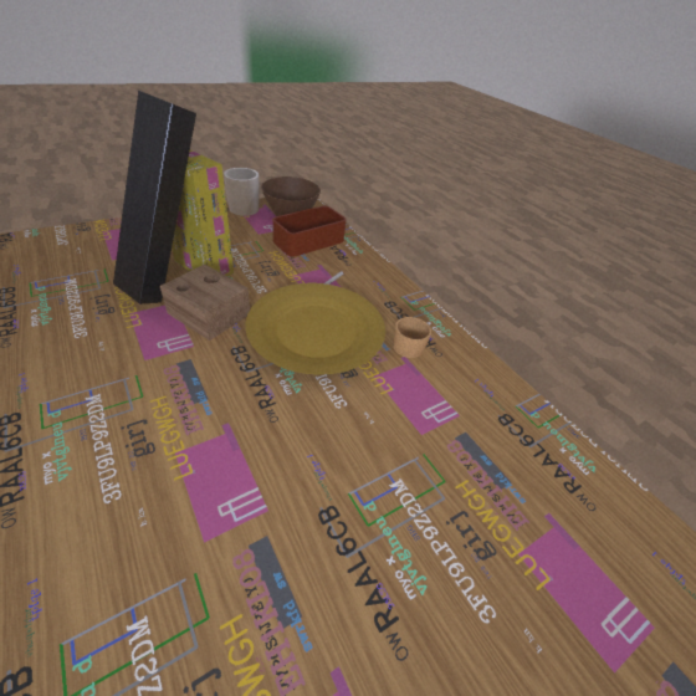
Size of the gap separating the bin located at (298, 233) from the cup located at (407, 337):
9.6in
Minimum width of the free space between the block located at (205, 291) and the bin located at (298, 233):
6.1in
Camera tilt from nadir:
47 degrees
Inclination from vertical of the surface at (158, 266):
0 degrees
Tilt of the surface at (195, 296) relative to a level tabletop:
1 degree
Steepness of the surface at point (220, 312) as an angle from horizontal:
89 degrees
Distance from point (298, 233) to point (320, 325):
7.6in
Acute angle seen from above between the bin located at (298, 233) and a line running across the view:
38 degrees
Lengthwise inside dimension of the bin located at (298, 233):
4.5in
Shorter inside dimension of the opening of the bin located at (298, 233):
2.3in
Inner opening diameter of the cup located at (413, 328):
1.7in
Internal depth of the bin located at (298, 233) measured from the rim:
1.5in
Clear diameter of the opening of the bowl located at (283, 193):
4.2in
